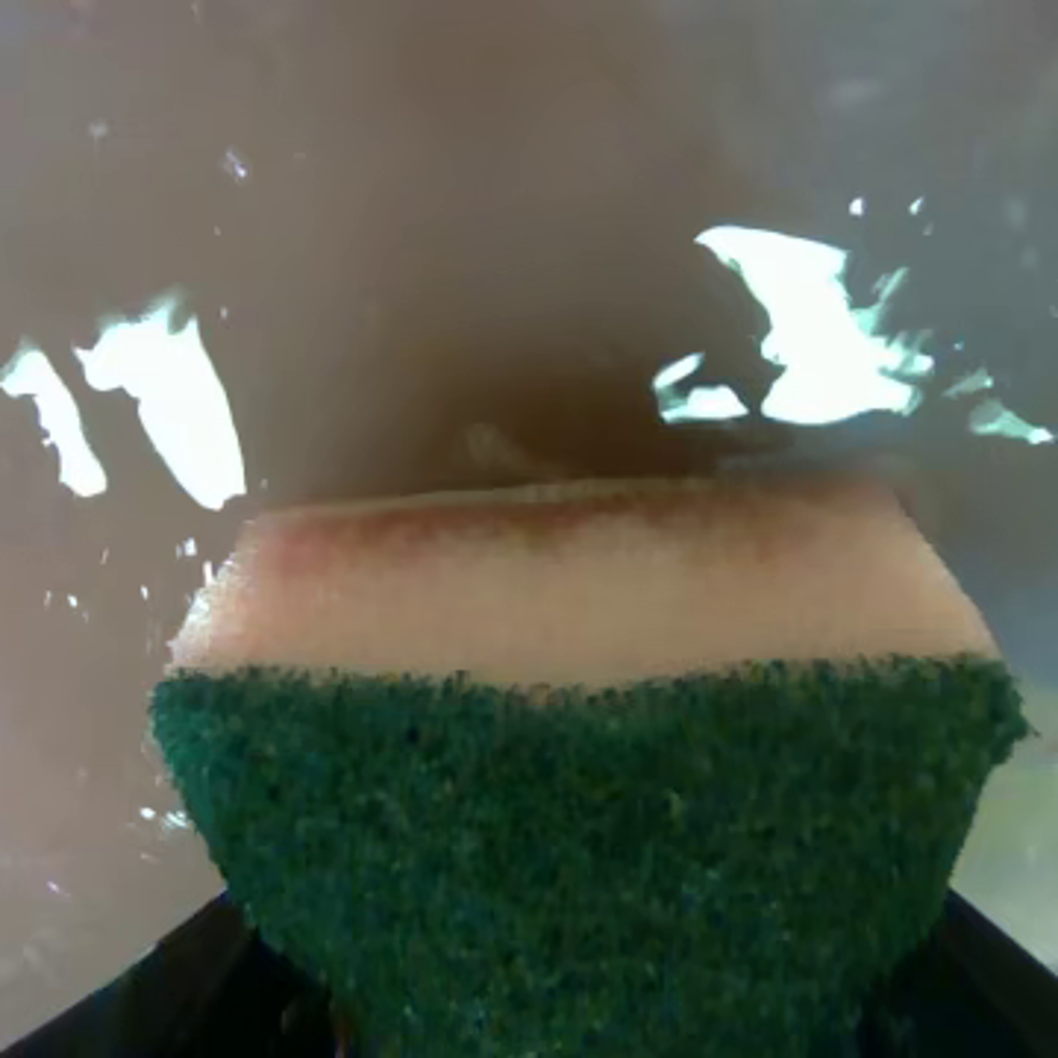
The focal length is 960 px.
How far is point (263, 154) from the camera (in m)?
0.069
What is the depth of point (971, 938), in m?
0.068
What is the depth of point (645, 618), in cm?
6.3
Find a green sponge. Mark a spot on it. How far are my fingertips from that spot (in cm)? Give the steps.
Where the fingertips would meet: pixel (580, 869), depth ≈ 9.5 cm
Green sponge: pixel (571, 871), depth ≈ 6.3 cm
Ahead = object depth − fingertip depth = 6.3 − 9.5 = -3.2 cm
Right of the fingertips ≈ 0.0 cm
Down from the fingertips ≈ -1.1 cm
Distance = √(ahead² + right² + down²) = √((-3.2)² + 0.0² + (-1.1)²) = 3.4 cm
